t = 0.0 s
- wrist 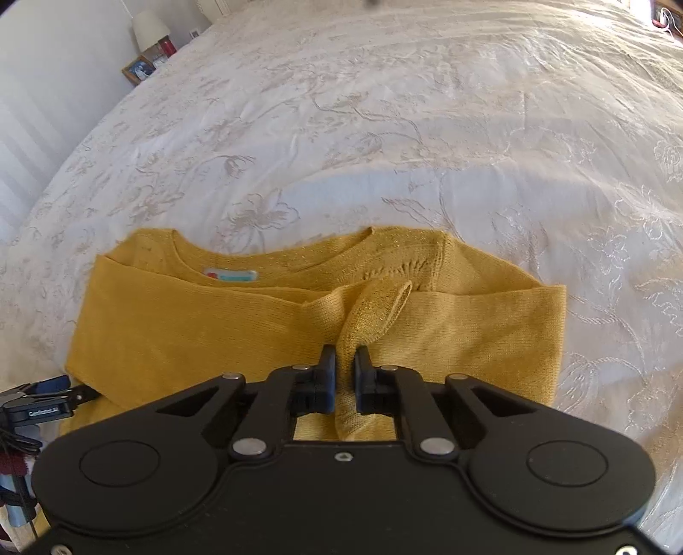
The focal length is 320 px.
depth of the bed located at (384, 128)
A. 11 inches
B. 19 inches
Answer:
A
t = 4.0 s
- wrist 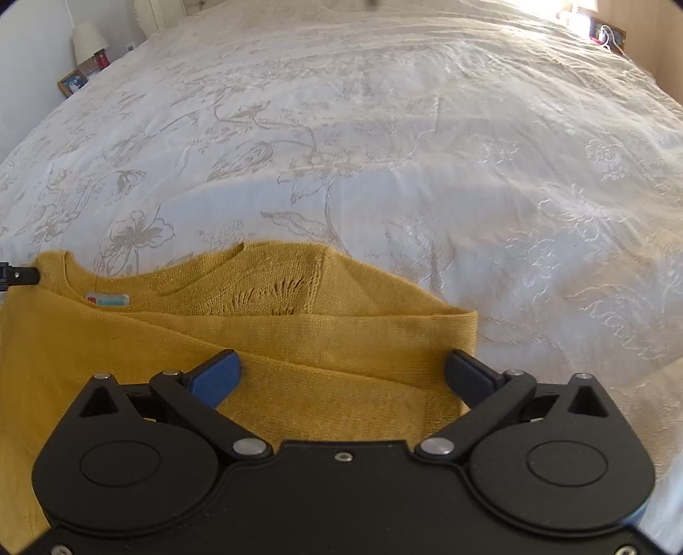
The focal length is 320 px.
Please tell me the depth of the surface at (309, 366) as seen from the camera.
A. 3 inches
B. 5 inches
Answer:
B
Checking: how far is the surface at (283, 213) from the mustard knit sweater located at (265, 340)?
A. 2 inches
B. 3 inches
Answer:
B
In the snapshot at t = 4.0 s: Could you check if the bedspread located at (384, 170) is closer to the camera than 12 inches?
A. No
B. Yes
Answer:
B
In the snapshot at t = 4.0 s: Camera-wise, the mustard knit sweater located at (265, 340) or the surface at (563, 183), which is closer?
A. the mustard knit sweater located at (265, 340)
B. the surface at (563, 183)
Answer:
A
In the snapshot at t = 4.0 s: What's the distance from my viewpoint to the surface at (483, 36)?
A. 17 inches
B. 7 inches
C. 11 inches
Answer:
A
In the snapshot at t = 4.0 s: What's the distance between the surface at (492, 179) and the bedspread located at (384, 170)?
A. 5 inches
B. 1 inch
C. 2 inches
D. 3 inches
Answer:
D
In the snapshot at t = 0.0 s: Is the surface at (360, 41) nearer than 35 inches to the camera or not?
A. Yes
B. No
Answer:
A
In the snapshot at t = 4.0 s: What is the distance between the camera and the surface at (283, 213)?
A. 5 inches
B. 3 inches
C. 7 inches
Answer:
C
